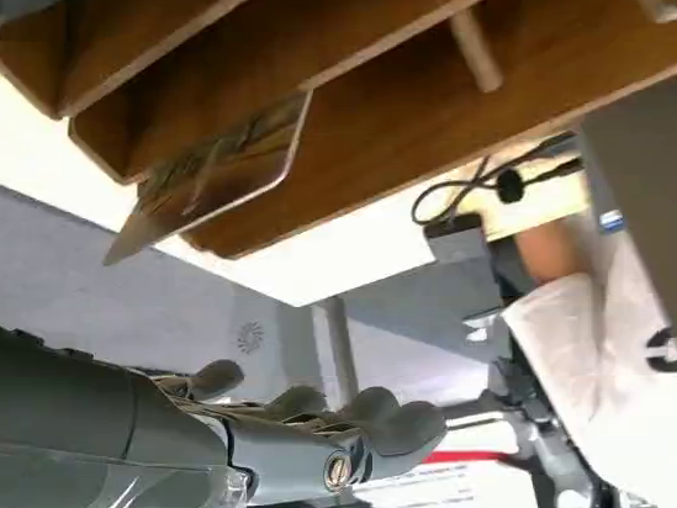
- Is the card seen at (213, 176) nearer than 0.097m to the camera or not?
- no
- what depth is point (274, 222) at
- about 0.160m
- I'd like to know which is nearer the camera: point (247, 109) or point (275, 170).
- point (275, 170)
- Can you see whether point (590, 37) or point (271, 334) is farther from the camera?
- point (271, 334)
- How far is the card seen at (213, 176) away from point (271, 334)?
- about 1.380m
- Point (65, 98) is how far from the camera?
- about 0.136m
